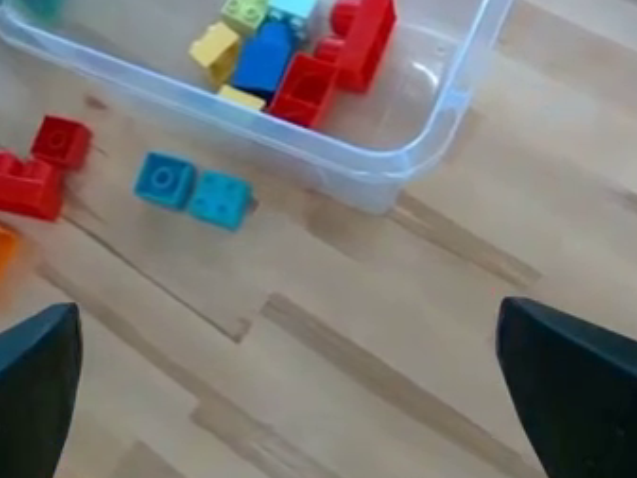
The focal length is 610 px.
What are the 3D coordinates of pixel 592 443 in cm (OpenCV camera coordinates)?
(3.7, 2.8, 8.8)

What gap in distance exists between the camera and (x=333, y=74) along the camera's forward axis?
0.406 m

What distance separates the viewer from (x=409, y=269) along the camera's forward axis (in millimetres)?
406

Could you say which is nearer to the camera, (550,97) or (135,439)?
(135,439)

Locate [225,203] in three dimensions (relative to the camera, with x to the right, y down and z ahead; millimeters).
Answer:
(-62, -24, 405)

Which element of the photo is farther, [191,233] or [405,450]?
[191,233]

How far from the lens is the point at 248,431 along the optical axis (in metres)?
0.390

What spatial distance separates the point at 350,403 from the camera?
38.9 centimetres

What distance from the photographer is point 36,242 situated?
431 millimetres

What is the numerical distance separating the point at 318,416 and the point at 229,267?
4.45 inches

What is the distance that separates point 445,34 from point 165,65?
0.671ft

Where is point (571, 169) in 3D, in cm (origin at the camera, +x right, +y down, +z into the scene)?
(16.0, -4.5, 41.4)

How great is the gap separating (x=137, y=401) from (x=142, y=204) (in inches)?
5.37

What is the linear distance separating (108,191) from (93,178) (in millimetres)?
17

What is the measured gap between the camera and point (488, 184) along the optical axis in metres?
0.415

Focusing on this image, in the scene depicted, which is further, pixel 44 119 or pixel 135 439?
pixel 44 119

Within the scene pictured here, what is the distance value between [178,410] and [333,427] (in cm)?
10.1

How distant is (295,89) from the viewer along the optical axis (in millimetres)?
407

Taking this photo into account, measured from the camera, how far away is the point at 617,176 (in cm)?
41.0

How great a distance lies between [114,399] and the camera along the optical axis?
400 mm
